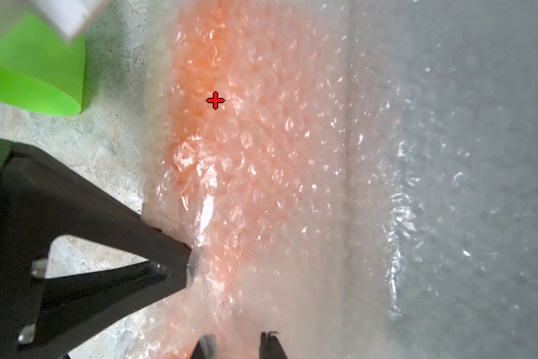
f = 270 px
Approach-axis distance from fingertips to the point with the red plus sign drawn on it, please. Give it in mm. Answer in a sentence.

The point with the red plus sign drawn on it is 53 mm ahead.

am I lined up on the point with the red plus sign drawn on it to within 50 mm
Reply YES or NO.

NO.

